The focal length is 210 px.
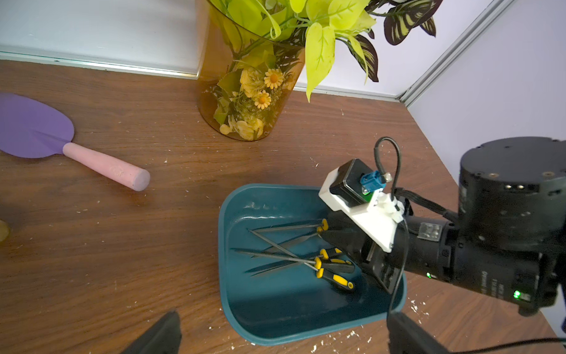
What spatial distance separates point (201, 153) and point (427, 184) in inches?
21.29

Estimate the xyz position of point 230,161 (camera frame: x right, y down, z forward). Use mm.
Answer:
(-85, -21, 350)

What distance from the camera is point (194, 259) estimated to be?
25.7cm

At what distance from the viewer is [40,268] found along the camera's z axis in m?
0.203

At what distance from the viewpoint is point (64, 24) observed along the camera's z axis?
32.2 centimetres

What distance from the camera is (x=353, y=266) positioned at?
0.299 metres

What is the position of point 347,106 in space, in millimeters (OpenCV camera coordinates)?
(168, -170, 576)

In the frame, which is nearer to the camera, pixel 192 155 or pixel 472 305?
pixel 192 155

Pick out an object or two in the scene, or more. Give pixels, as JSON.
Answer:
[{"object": "purple scoop", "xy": [27, 128]}]

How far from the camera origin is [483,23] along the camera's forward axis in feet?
1.844

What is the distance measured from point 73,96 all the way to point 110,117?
0.179ft

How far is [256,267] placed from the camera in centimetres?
27.8

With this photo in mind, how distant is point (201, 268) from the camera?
0.836 feet

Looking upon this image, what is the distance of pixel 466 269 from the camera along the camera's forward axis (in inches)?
7.22

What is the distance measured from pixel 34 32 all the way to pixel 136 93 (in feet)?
0.446

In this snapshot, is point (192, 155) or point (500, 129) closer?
point (192, 155)

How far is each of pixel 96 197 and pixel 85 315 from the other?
0.121 metres

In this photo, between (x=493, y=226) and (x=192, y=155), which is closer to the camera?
(x=493, y=226)
